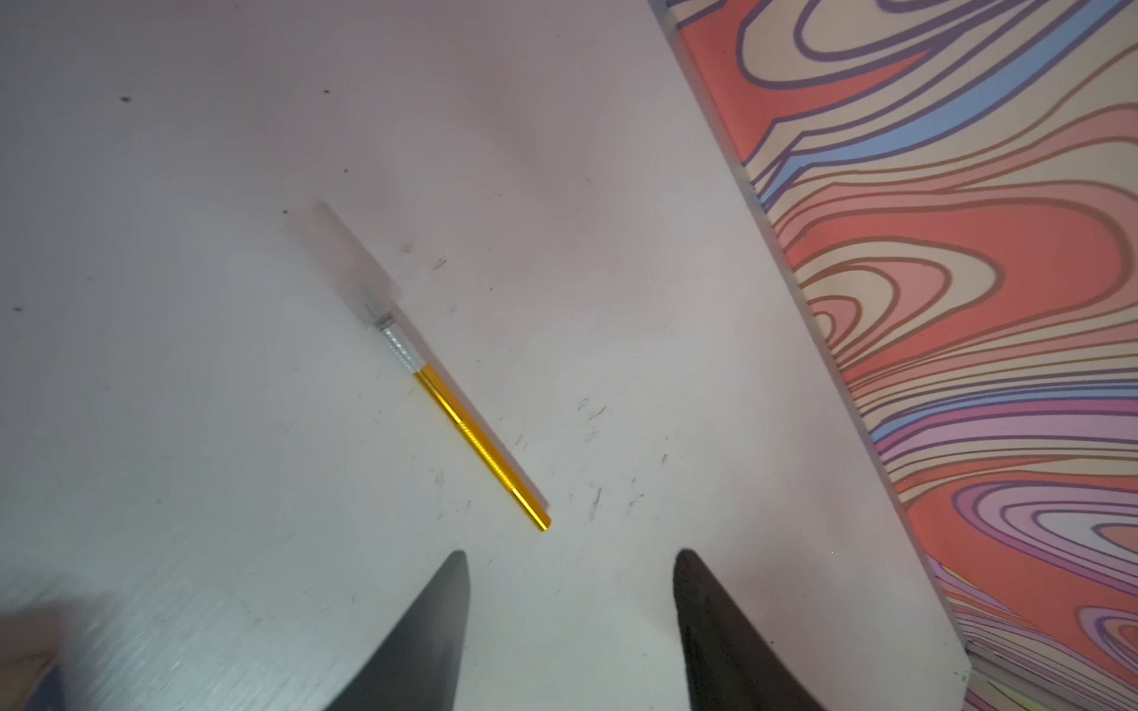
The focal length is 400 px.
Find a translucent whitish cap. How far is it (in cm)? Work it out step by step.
Location: (349, 268)
Opposite edges: (324, 275), (362, 244)
Size in pixels = √((362 - 324)² + (275 - 244)²) = 49 px
True size ≈ 1.7 cm
Depth = focal length × true size / size in pixels = 400 × 1.7 / 49 = 13.9 cm
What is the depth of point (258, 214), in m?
0.133
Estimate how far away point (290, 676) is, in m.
0.143
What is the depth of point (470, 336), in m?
0.174
